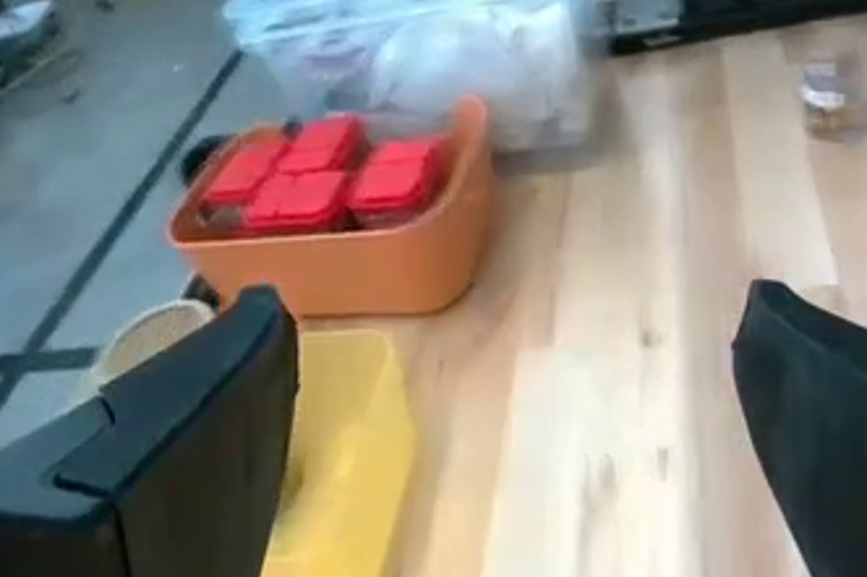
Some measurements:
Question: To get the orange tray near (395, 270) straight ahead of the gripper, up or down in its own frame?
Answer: Down

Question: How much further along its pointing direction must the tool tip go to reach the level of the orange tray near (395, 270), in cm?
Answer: 35.9 centimetres

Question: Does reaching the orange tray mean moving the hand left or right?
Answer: Left

